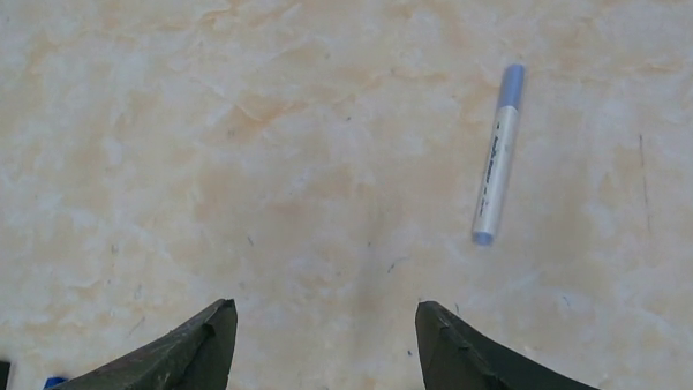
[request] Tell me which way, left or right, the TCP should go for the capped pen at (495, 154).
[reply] Right!
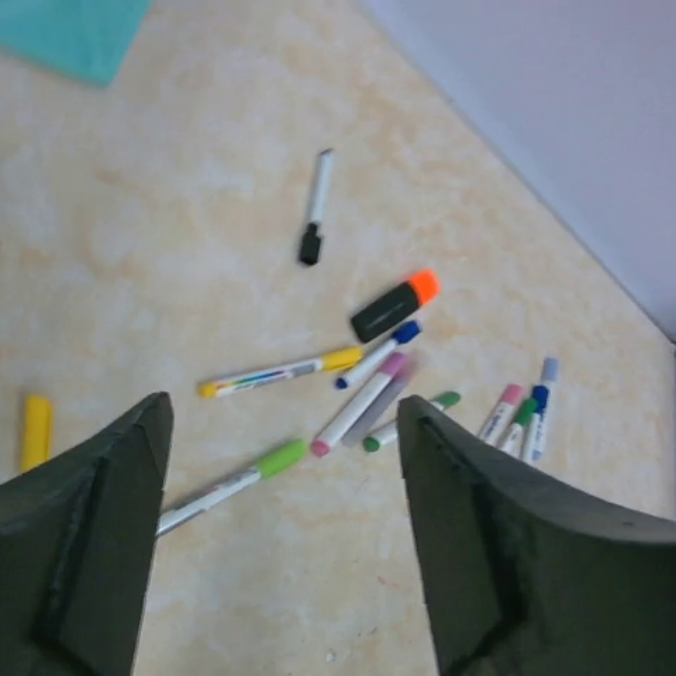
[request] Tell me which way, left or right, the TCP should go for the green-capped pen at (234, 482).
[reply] Left!
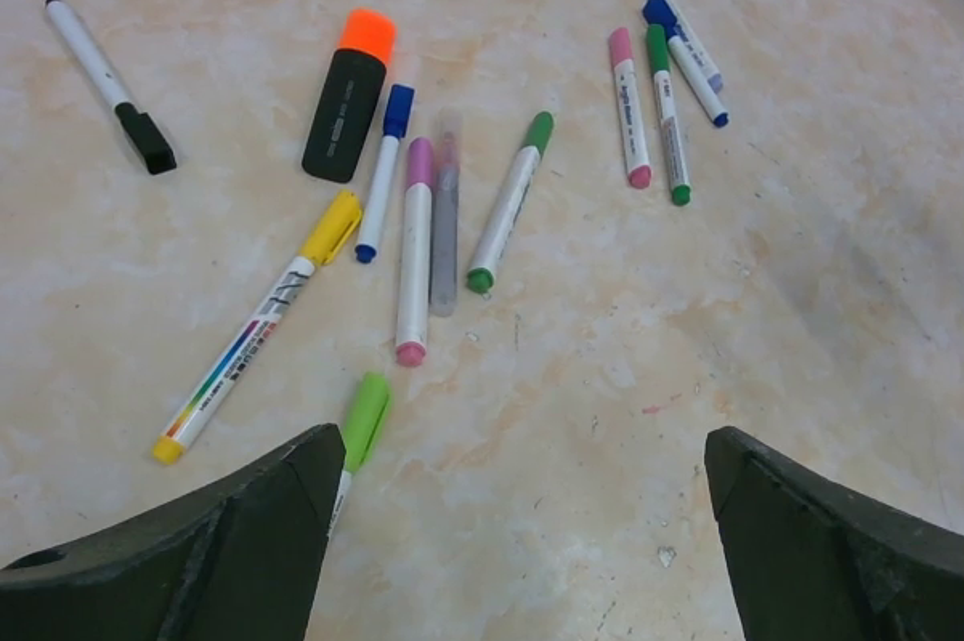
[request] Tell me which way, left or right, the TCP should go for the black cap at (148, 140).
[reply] Left!
